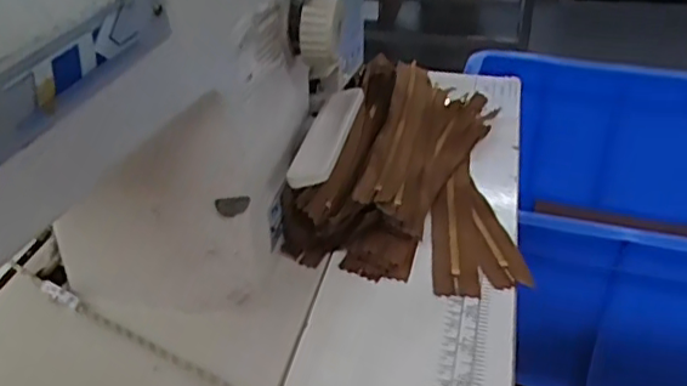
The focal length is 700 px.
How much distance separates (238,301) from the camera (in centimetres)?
39.2

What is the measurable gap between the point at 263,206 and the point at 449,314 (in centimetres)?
11.9

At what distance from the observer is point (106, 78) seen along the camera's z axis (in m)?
0.22

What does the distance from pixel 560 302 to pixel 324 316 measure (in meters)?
0.30

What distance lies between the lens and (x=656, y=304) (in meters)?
0.58

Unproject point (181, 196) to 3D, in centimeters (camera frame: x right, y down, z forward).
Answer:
(-8.0, 0.2, 34.8)

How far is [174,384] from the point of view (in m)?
0.35

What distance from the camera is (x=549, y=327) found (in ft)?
2.04

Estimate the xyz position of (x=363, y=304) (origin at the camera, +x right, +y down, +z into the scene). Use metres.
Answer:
(0.011, 0.062, 0.393)

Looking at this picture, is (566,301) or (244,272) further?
(566,301)

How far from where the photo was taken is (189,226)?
14.11 inches

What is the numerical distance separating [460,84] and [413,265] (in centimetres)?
22.7

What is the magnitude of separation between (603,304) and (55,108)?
1.659 feet

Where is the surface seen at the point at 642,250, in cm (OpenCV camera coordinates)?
(23.4, 4.5, 55.1)

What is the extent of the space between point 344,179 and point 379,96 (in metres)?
0.11

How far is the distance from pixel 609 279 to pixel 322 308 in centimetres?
30.0

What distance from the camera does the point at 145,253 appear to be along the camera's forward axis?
37.0 cm

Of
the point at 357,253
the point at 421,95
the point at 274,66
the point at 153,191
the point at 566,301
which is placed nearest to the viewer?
the point at 153,191

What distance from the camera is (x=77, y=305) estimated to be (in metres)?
0.39

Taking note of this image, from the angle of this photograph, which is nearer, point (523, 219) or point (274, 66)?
point (274, 66)

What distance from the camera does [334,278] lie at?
0.41 meters

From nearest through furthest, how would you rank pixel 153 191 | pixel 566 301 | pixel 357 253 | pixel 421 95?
pixel 153 191, pixel 357 253, pixel 421 95, pixel 566 301

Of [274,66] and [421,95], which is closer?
[274,66]
